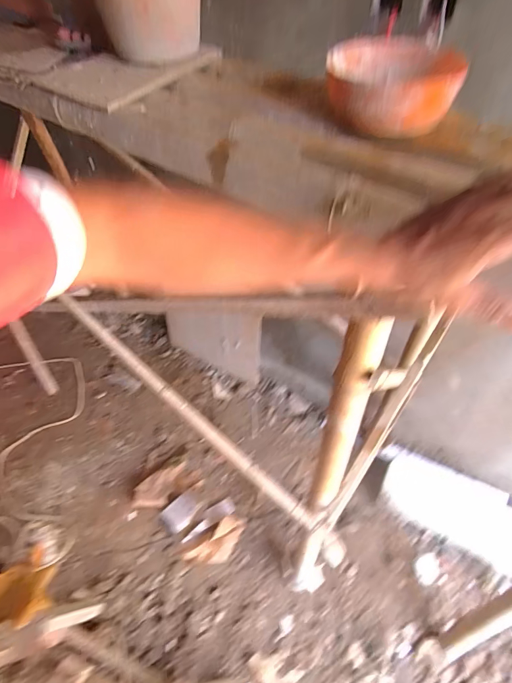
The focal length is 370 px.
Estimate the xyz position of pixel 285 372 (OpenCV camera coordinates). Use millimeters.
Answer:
(150, 153, 1829)

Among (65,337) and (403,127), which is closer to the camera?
(403,127)

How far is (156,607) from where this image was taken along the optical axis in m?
1.295

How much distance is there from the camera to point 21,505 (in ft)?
4.932

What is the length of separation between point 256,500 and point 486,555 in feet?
2.859

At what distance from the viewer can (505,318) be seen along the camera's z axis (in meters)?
1.010

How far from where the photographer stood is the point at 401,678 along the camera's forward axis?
3.825 ft

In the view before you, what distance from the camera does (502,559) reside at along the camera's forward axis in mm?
1324

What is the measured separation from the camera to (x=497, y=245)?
28.4cm

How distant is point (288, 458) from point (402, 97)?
4.848 ft

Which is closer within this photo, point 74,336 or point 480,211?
point 480,211

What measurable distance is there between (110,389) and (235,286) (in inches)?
69.51

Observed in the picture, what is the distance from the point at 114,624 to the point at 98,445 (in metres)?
0.700

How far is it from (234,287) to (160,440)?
1.548 meters

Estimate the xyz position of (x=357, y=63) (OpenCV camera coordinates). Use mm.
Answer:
(144, -395, 521)

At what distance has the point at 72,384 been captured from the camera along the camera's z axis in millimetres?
1918

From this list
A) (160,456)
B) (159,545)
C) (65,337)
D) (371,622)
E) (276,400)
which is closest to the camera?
(371,622)

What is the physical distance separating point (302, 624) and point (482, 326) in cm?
114.8

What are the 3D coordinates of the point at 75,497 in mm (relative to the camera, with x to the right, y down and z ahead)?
(-761, 656, 1544)

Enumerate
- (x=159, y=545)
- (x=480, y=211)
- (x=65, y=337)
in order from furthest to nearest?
1. (x=65, y=337)
2. (x=159, y=545)
3. (x=480, y=211)

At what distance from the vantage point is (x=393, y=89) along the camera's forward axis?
1.433 feet

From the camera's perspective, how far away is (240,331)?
1.852 meters

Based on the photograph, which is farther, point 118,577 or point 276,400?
point 276,400
